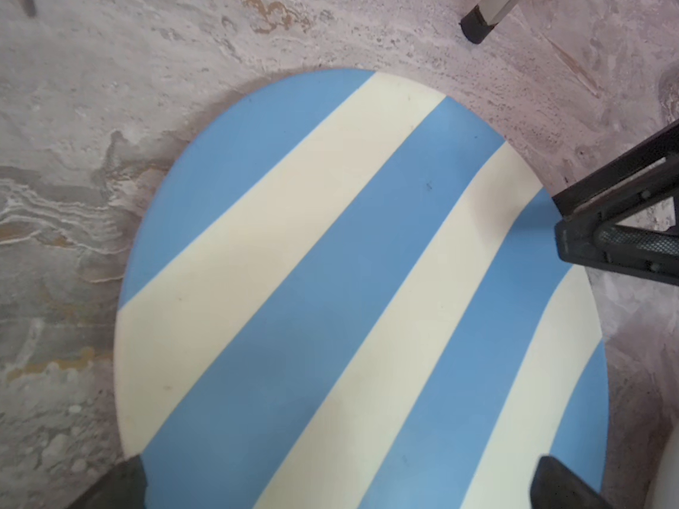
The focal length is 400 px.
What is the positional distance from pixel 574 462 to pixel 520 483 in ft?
0.098

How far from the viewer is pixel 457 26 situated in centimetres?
22.1

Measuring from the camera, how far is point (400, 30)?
200 mm

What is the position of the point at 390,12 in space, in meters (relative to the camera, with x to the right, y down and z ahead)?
(0.026, -0.114, 0.200)

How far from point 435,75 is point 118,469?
0.200 metres

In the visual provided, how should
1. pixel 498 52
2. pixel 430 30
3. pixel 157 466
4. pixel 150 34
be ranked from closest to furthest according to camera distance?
pixel 157 466 → pixel 150 34 → pixel 430 30 → pixel 498 52

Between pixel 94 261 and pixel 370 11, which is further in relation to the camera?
pixel 370 11

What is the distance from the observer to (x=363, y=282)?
14.8 centimetres

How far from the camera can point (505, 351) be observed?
0.168 m

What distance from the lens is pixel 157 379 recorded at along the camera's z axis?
0.109 metres

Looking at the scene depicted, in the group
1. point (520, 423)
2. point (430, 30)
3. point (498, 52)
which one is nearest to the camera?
point (520, 423)

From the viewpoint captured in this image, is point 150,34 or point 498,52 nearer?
point 150,34

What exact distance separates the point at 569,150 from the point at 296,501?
231 mm

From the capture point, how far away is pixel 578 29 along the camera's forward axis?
11.06 inches

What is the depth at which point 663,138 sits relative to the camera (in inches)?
7.12

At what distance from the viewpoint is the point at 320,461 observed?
0.412ft

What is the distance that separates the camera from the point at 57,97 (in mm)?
124

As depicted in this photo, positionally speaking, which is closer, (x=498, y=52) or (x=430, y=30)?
(x=430, y=30)

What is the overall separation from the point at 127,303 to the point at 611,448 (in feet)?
0.723

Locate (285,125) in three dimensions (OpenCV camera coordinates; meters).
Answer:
(-0.020, -0.044, 0.146)

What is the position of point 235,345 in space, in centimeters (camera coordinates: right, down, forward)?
(-3.2, 2.6, 12.2)

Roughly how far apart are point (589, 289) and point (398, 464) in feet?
0.425

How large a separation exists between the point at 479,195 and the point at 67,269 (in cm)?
16.0
